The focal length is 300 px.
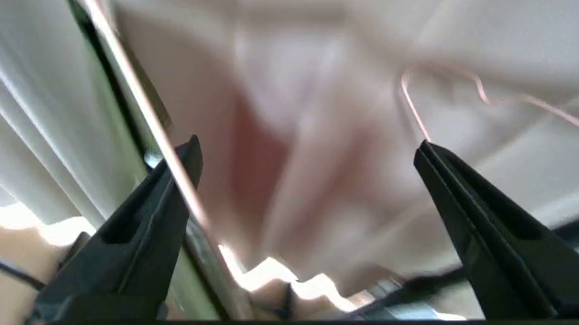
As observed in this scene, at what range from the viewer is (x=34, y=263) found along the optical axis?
883 millimetres

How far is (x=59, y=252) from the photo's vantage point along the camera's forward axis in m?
0.916

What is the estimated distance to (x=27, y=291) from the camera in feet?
2.768

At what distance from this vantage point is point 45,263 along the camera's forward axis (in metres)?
0.891

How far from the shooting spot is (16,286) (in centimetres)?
84.3

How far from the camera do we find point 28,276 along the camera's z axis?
2.572ft

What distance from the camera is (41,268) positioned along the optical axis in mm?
880
